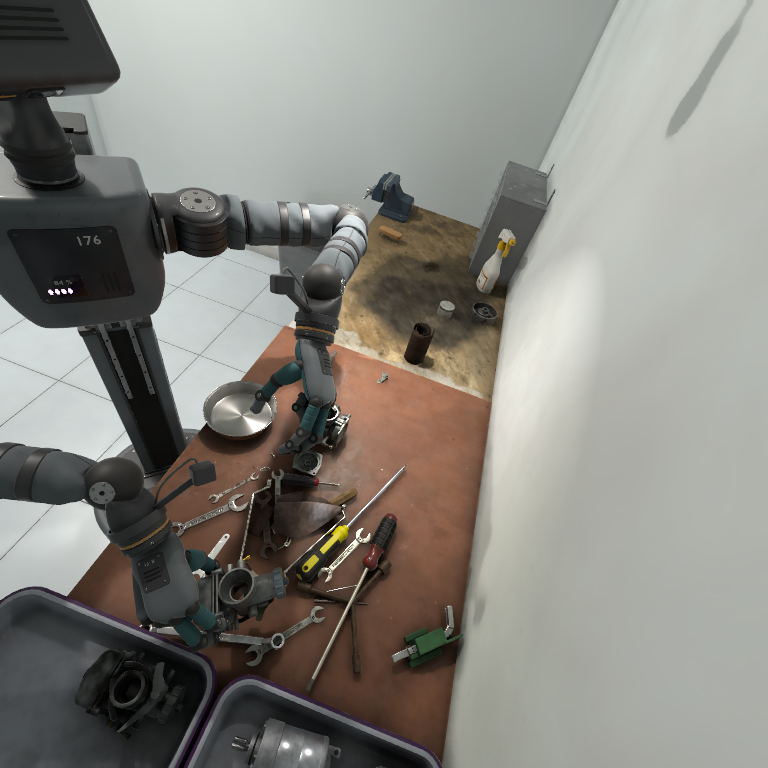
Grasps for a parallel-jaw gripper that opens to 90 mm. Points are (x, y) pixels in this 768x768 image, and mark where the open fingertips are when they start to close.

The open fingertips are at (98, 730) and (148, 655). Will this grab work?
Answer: Yes

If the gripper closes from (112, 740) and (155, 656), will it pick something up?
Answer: Yes

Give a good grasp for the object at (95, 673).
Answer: [[108, 729], [154, 656]]

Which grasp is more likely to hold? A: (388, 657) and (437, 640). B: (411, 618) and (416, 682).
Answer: B

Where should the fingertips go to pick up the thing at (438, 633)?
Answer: [[402, 631], [428, 669]]

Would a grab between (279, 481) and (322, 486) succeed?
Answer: Yes

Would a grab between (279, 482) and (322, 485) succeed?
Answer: Yes

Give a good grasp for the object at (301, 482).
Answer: [[279, 481], [321, 482]]

